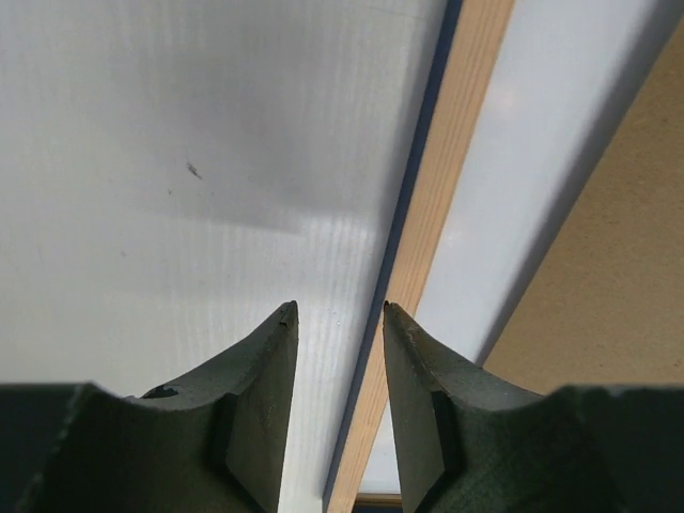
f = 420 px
pointing line of jaws within 50 mm of the board @ [631, 267]
Return a boolean.
False
Along the approach direction, how far is the white sheet @ [534, 214] past the fingertips (millimetres)? Number only.
41
How far must I translate sideways so my jaws align with the white sheet @ [534, 214] (millimetres)?
78 right
